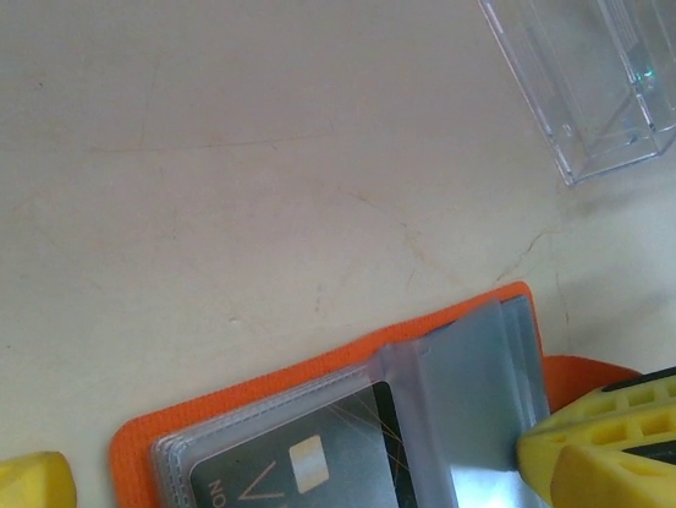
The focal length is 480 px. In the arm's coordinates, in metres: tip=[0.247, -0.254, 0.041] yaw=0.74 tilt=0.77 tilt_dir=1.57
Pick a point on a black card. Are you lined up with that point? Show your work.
Black card: at (306, 504)
Where the gripper would land if it went straight down: (273, 456)
Offset right in the image: about 0.008 m
Offset up in the image: about -0.012 m
Image right, in the arm's axes = (cos(yaw), sin(yaw)) = (cos(0.74), sin(0.74)) = (0.738, 0.674)
Image up, in the arm's axes = (-sin(yaw), cos(yaw)) = (-0.674, 0.738)
Move = offset right * image right + offset up * image up = 0.008 * (0.738, 0.674) + (-0.012) * (-0.674, 0.738) = (0.014, -0.003) m
Goal = tip + move = (0.247, -0.254) + (0.014, -0.003) = (0.261, -0.257) m
Length of the move = sqrt(0.014^2 + (-0.003)^2) = 0.014 m
Lined up (within 0.02 m)? 0.014 < 0.02, so yes
